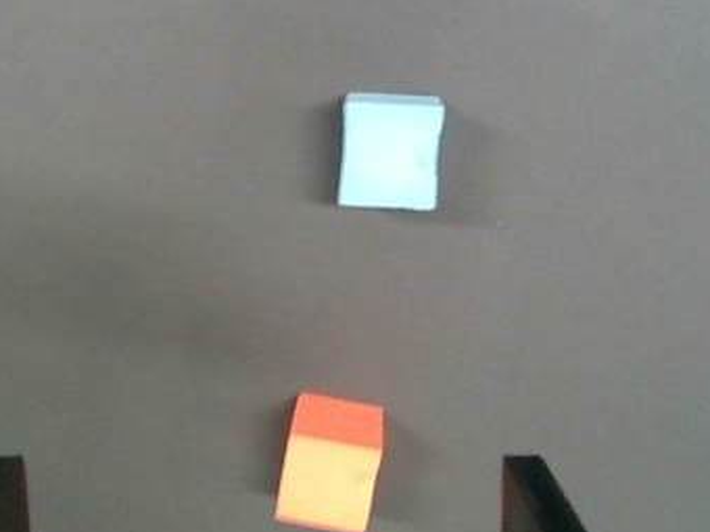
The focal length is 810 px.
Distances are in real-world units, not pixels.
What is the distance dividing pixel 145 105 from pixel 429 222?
0.680ft

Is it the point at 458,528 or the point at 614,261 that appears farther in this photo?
the point at 458,528

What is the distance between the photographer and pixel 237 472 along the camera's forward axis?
0.609 m

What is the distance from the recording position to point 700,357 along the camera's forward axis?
1.878ft

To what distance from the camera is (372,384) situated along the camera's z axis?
585 mm

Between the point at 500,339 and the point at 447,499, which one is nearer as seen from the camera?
the point at 500,339

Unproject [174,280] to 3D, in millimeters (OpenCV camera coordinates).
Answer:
(-128, 10, 567)

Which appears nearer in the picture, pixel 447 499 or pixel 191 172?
pixel 191 172

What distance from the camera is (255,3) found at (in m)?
0.511

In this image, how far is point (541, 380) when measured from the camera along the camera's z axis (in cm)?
58.1

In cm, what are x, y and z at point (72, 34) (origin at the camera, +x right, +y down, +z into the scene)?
(-18.9, -15.5, 51.9)

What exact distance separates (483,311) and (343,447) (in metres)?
0.133

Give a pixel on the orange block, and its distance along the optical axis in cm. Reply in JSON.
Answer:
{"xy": [330, 460], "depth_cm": 53.6}

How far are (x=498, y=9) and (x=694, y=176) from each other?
0.169m

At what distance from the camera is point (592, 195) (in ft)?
1.778

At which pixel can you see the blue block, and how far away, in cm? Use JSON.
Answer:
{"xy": [389, 149], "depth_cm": 49.2}

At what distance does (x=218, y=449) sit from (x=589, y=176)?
12.90 inches

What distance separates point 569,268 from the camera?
21.92 inches

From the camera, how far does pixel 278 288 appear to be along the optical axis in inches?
22.30
